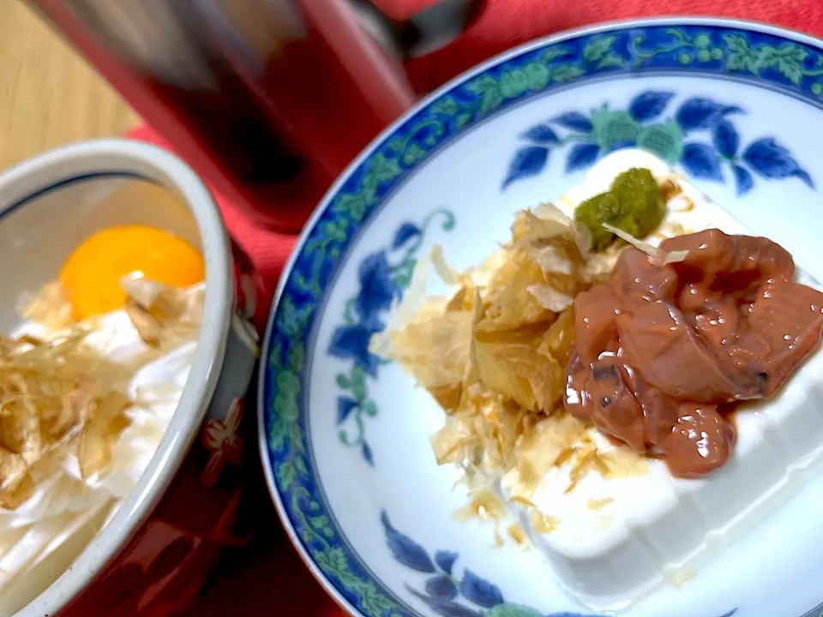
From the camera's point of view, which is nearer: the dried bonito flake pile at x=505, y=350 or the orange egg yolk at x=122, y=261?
The closer one is the dried bonito flake pile.
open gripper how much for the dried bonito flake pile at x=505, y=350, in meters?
0.046 m wide.
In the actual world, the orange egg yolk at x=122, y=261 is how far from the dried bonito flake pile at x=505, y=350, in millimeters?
Approximately 110 mm.
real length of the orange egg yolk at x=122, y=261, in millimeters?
It's about 37 mm long.
